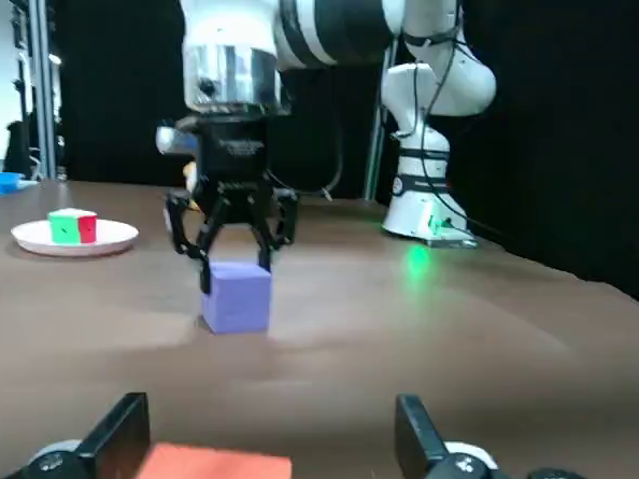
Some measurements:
Input: How big is the gap between the gripper tips and the purple block?
Output: 265 mm
